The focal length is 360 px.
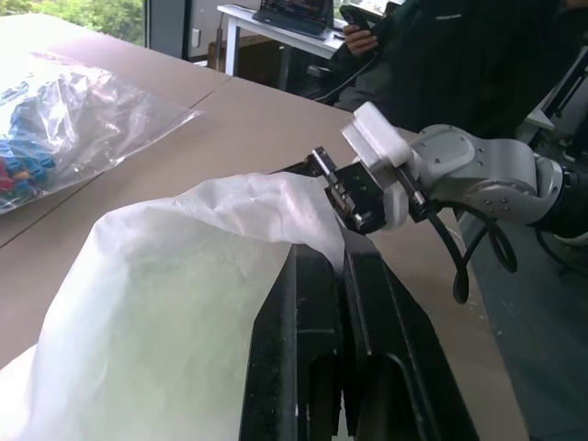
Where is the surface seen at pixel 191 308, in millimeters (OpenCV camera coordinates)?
(-29, 24, 101)

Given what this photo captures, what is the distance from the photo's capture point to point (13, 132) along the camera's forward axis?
0.992 ft

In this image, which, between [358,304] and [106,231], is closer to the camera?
[358,304]

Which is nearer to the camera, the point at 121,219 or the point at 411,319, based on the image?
the point at 411,319

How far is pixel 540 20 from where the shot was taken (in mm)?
811

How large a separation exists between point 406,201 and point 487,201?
0.093 meters

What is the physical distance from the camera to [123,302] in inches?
4.02

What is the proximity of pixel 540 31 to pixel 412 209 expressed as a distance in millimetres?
875

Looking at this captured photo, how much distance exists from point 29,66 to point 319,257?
1.545 feet

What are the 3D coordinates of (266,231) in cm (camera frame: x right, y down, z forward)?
(-0.7, 0.3, 9.7)

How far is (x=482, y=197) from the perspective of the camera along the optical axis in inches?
10.67

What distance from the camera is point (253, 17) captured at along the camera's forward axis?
1344mm

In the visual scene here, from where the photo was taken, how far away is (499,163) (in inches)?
10.52

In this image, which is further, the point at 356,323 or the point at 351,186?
the point at 351,186

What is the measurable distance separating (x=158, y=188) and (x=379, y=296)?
0.331 meters

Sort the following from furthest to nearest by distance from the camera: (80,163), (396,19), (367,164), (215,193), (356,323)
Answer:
(396,19) → (80,163) → (367,164) → (215,193) → (356,323)

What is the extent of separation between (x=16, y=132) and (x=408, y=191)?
322 millimetres

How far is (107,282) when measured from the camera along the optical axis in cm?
10.5

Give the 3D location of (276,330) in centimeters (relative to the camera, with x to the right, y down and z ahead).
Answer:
(-0.3, 1.9, 6.2)

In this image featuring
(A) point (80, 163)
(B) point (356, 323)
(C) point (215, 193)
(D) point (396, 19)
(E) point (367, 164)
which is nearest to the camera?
(B) point (356, 323)

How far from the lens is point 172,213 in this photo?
107mm

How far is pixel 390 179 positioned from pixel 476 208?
10.4 centimetres

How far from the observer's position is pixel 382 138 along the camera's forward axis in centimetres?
20.9
